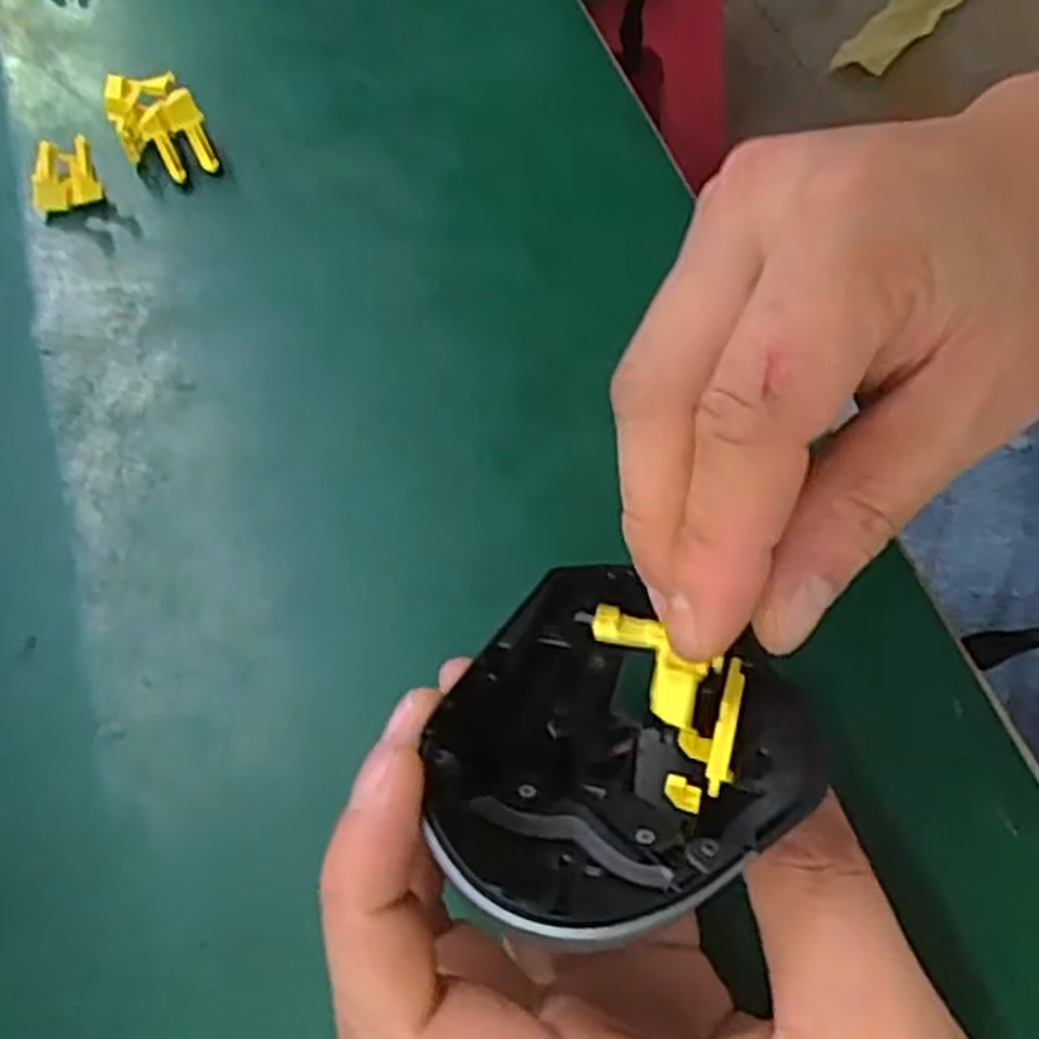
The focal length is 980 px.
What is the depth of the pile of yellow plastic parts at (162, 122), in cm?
39.3
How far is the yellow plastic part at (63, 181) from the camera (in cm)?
38.2
